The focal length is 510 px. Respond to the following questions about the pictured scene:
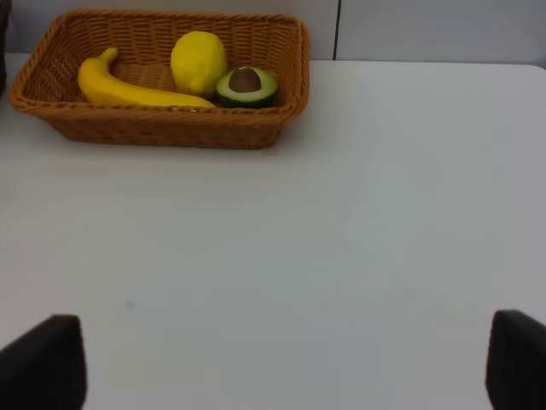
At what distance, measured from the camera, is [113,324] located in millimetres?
407

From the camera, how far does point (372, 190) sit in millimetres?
508

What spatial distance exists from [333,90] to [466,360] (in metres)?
0.36

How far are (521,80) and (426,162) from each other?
213 mm

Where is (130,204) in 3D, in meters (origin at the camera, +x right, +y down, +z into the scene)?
(-0.135, -0.004, 0.496)

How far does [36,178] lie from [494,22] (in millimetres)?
554

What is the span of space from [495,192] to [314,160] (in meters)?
0.18

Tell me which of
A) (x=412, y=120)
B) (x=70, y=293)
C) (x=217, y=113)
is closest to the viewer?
(x=70, y=293)

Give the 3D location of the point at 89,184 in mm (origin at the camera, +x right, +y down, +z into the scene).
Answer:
(-181, -23, 514)

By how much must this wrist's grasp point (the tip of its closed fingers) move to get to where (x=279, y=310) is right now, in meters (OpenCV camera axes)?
(0.002, 0.052, 0.295)

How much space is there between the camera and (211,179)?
20.45 inches

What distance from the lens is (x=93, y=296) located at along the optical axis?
0.42 m

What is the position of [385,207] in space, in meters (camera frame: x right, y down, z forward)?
(0.109, -0.001, 0.492)

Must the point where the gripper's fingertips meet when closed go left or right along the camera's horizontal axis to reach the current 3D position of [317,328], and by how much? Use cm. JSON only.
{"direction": "right", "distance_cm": 3.2}

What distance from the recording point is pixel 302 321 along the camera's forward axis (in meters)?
0.41

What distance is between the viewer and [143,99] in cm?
53.9

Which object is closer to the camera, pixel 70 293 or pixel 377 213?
pixel 70 293

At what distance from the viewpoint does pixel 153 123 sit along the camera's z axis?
0.51 m

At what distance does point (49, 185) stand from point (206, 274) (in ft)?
0.65

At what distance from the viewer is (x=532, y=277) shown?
0.44m

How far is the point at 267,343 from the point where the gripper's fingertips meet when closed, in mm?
285

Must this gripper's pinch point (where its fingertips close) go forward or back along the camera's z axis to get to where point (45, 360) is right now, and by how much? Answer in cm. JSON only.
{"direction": "back", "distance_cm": 2.1}

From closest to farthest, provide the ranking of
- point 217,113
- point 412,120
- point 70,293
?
point 70,293
point 217,113
point 412,120

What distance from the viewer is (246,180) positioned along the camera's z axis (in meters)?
0.52

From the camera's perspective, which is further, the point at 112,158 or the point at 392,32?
the point at 392,32

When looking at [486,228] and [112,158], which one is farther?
[112,158]

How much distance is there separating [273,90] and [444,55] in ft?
0.86
